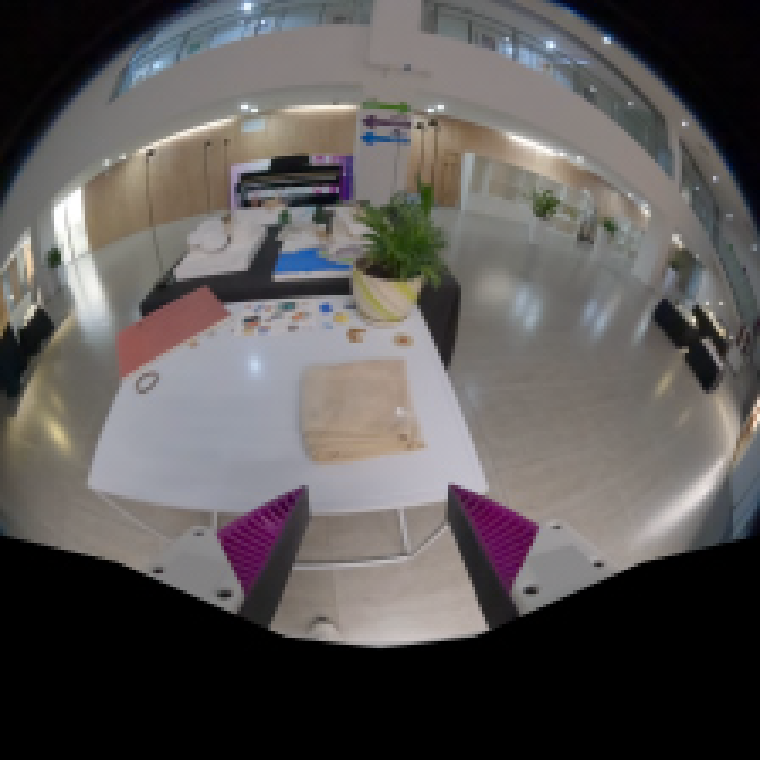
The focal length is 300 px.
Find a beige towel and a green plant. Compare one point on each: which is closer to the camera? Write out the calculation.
Beige towel: pixel (361, 408), depth ≈ 53.1 cm
Green plant: pixel (405, 242), depth ≈ 61.0 cm
Depths: 53.1 < 61.0
Closer: beige towel
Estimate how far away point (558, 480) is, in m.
1.376
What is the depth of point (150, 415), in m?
0.495
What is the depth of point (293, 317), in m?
0.761
